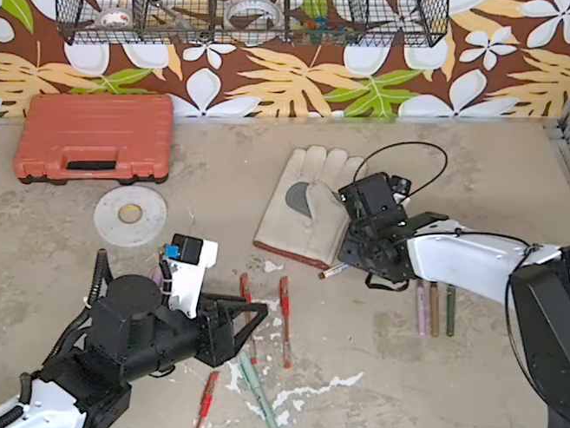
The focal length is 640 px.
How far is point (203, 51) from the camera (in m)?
1.148
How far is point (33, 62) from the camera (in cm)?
116.1
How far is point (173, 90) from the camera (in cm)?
120.2
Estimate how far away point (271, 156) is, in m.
1.168
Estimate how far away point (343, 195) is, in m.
0.847
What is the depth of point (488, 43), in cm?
113.3
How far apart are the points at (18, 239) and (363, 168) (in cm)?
59.4
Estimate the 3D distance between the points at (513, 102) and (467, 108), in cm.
8.9
